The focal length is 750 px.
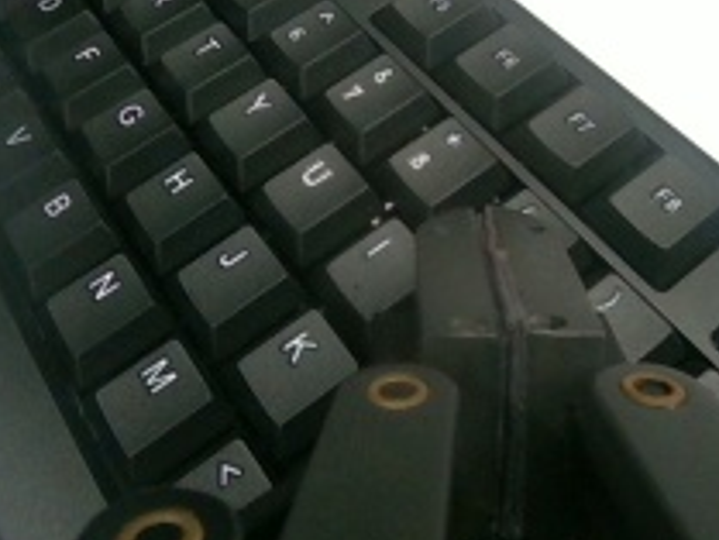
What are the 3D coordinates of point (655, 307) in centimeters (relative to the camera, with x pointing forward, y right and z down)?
(10.8, 4.4, 0.6)

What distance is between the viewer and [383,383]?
0.071 metres

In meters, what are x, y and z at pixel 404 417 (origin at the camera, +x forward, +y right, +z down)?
(0.066, 0.004, 0.013)

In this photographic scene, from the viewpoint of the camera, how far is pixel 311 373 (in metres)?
0.109

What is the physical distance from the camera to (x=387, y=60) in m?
0.133

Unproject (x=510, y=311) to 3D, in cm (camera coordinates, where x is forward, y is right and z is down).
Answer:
(7.6, 1.5, 0.4)

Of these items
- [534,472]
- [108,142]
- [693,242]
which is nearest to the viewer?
[534,472]

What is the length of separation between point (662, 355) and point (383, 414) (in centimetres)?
5.3

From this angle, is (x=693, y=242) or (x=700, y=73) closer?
(x=693, y=242)

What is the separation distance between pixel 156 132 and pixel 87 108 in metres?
0.016

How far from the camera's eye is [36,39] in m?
0.149

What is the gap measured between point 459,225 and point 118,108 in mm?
72

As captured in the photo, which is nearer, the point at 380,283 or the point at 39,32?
the point at 380,283

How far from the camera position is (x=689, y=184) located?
0.371 feet

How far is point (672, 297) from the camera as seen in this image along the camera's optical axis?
0.108 metres

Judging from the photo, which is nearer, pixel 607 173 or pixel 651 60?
pixel 607 173

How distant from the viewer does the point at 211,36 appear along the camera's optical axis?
142 mm

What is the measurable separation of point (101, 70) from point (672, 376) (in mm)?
117

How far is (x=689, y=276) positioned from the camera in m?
0.109

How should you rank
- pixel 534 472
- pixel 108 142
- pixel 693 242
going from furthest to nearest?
pixel 108 142 → pixel 693 242 → pixel 534 472

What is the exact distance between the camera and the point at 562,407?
0.243ft

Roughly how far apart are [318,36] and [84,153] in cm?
4.7

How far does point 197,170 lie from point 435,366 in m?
0.070
